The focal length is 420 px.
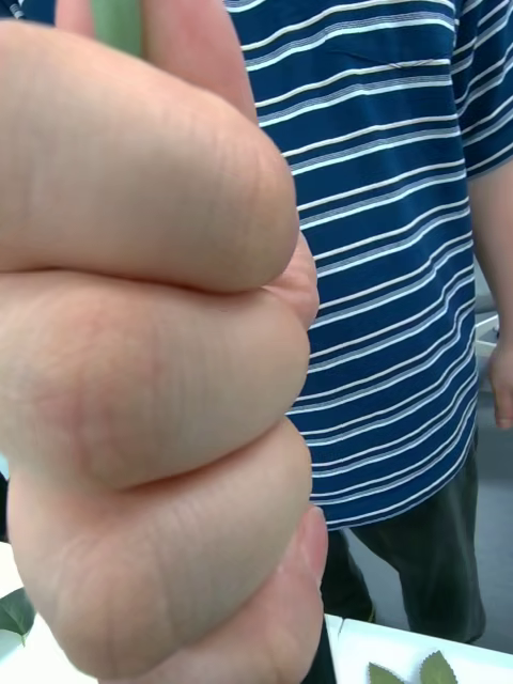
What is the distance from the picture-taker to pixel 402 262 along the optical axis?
1.092 feet

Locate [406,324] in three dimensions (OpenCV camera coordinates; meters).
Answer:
(0.132, -0.016, 0.355)

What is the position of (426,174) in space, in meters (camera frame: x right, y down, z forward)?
(0.137, -0.131, 0.325)

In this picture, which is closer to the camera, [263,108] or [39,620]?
[263,108]

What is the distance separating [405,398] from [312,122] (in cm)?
24.9

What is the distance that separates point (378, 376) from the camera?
37.0 centimetres

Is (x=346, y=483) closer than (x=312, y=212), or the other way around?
(x=312, y=212)

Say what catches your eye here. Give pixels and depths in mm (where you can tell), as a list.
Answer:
- striped-shirted person [385,214]: 317 mm
- green stem [115,21]

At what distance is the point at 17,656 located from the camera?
45.8cm

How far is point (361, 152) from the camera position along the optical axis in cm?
30.0

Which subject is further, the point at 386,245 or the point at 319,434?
the point at 319,434

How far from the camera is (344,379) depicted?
0.367 m

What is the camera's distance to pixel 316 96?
28.4cm

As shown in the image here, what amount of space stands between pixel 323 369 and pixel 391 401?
0.079 meters

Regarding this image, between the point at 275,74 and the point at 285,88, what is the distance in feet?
0.036

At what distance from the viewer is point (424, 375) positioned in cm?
38.5

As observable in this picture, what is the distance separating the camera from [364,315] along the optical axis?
343 millimetres

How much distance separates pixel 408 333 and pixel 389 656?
26.2cm
